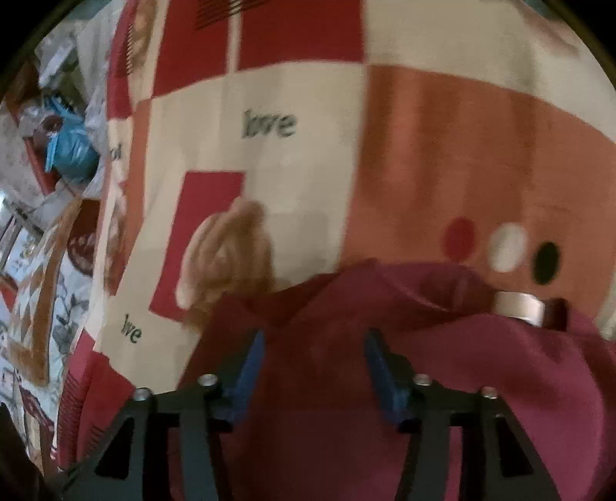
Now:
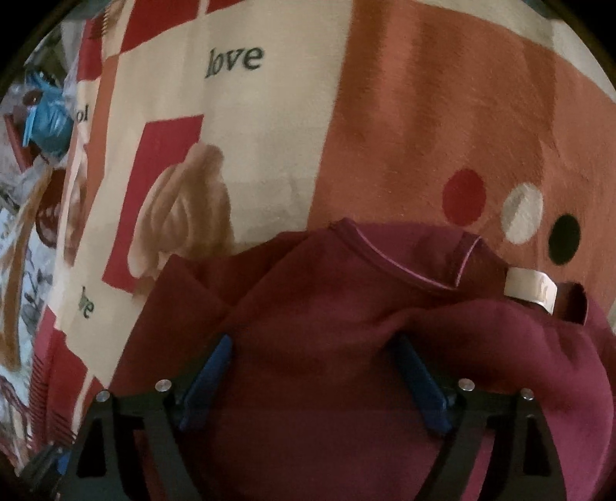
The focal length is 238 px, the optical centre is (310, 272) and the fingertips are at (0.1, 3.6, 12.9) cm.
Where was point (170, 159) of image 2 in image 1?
[214, 207]
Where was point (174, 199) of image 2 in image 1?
[221, 244]
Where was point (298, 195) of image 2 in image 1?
[328, 244]
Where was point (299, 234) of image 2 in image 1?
[331, 274]
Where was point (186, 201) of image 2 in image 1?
[232, 246]
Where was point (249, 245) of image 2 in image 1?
[288, 285]
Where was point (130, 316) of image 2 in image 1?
[181, 343]
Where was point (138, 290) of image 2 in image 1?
[187, 321]
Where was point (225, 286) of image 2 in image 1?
[273, 316]
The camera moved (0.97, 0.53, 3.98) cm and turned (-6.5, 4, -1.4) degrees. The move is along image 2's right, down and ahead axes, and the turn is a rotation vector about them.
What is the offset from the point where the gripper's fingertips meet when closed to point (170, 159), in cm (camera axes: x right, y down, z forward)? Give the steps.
Match in image 1: (214, 207)
Lens distortion: too large to triangulate
Depth by eye ≈ 15.0 cm
Right of the camera ≈ -11.2 cm
Down from the camera ≈ -9.0 cm
Offset = (right, down, depth) − fingertips = (-11.2, -9.0, 15.0) − (0.1, 3.6, 12.9) = (-11.3, -12.6, 2.1) cm
Between the fingers? no
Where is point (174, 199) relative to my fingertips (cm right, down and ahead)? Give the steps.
Match in image 1: (221, 244)
Lens distortion: too large to triangulate
Depth by eye ≈ 15.7 cm
Right of the camera ≈ -10.5 cm
Down from the camera ≈ -5.6 cm
Offset = (right, down, depth) − fingertips = (-10.5, -5.6, 15.7) − (0.1, 3.6, 12.9) = (-10.6, -9.2, 2.8) cm
Between the fingers? no
